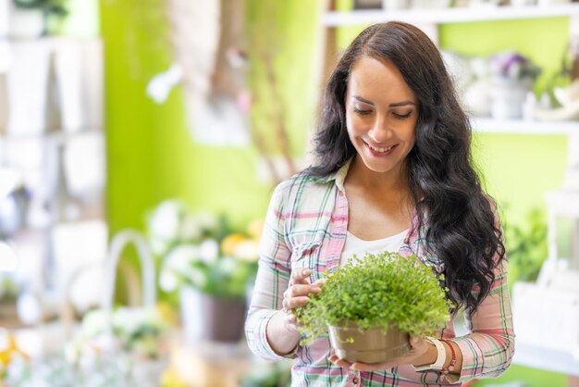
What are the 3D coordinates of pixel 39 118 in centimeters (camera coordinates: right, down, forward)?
(-127, -38, 435)

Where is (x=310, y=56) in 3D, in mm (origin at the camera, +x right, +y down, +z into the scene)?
(98, -640, 4035)

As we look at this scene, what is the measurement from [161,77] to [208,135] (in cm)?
40

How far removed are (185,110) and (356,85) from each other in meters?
3.20

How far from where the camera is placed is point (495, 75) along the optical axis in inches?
119

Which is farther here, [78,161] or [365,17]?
[78,161]

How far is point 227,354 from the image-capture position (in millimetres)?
4172

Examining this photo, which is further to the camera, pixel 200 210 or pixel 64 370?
pixel 200 210

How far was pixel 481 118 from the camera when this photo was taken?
3.08m

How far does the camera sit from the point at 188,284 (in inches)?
167

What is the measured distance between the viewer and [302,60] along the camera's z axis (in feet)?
13.4

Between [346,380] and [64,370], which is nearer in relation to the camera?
[346,380]

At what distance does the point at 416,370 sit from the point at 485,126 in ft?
5.91

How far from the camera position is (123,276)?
485 cm

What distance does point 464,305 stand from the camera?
1.46m

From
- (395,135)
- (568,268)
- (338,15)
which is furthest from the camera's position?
(338,15)

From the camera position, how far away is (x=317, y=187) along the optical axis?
158 cm

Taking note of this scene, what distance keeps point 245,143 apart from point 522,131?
1.73 metres

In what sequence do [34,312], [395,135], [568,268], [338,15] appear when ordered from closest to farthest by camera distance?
[395,135], [568,268], [338,15], [34,312]

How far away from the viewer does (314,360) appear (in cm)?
151

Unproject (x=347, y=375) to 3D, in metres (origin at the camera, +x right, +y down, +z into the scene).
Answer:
(0.10, 0.31, 1.46)

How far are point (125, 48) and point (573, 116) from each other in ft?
8.74

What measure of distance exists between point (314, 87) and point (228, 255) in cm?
101
